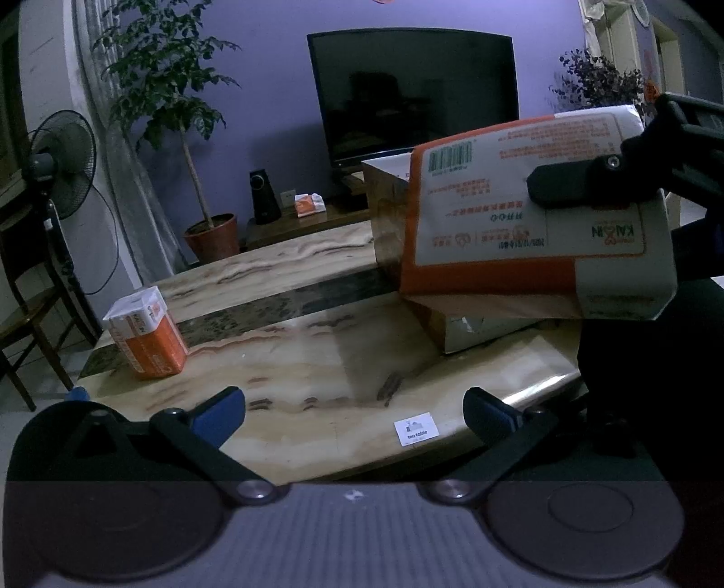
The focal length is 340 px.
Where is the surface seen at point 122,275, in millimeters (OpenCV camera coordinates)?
(-995, -163, 1187)

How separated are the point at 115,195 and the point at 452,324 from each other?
4.786 ft

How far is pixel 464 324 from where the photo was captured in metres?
0.405

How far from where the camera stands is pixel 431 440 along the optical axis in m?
0.331

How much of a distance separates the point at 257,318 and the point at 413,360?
0.295 metres

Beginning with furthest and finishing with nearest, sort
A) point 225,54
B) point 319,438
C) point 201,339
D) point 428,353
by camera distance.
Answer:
point 225,54 → point 201,339 → point 428,353 → point 319,438

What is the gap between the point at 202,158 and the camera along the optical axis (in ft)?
4.650

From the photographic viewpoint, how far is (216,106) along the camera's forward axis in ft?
4.278

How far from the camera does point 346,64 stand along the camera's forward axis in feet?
3.748

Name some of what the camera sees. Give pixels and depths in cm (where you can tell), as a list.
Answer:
- table (317, 362): 46.2 cm
- big orange-and-white pack (539, 226)

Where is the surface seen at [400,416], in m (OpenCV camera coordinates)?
(0.052, 0.116, 0.365)

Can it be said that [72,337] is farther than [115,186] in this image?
Yes

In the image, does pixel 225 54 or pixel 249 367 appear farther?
pixel 225 54

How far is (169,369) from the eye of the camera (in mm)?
472

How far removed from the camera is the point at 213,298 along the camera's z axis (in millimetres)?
681

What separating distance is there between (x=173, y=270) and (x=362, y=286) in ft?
3.672

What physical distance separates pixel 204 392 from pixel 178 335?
12.3cm

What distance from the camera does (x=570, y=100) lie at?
1.630 m
